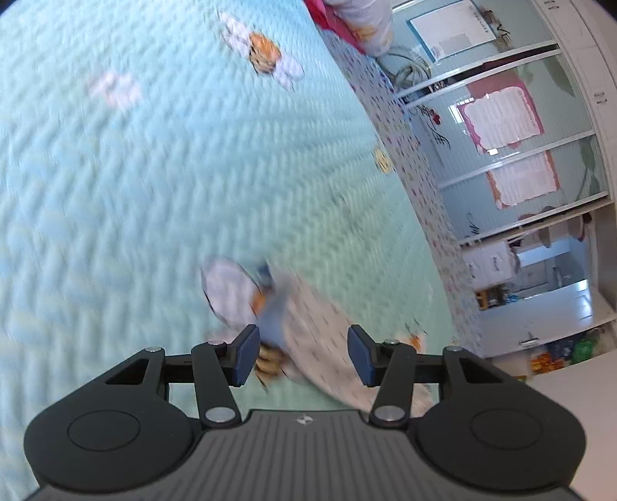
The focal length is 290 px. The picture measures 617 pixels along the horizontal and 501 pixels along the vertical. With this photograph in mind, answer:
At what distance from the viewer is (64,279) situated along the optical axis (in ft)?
0.392

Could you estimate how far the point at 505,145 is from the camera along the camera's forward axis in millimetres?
1677

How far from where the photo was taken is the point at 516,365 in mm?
2112

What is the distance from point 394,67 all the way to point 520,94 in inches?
40.54

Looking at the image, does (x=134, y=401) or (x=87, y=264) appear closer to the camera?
(x=134, y=401)

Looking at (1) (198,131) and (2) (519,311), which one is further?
(2) (519,311)

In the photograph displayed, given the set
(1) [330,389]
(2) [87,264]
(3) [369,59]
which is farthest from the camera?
(3) [369,59]

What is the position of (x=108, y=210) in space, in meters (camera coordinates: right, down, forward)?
(-0.125, -0.032, 0.152)

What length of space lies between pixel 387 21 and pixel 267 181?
3.857 feet

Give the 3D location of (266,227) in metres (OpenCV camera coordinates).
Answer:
(-0.035, -0.032, 0.272)

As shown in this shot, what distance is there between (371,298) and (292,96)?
12.74 inches

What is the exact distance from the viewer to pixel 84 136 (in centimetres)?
14.2

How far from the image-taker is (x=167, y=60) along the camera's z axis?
211 millimetres

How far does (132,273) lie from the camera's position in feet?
0.516

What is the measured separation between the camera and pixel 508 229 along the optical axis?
6.435 feet

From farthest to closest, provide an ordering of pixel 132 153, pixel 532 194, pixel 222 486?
pixel 532 194 > pixel 132 153 > pixel 222 486

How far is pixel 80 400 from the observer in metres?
0.054

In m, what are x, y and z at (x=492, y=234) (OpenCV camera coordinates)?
(1.604, -0.228, 2.049)

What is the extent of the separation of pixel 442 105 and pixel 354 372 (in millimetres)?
2222

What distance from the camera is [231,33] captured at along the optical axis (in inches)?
11.99

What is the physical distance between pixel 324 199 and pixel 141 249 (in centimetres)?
25.5

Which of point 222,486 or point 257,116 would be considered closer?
point 222,486

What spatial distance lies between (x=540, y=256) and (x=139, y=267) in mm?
5289
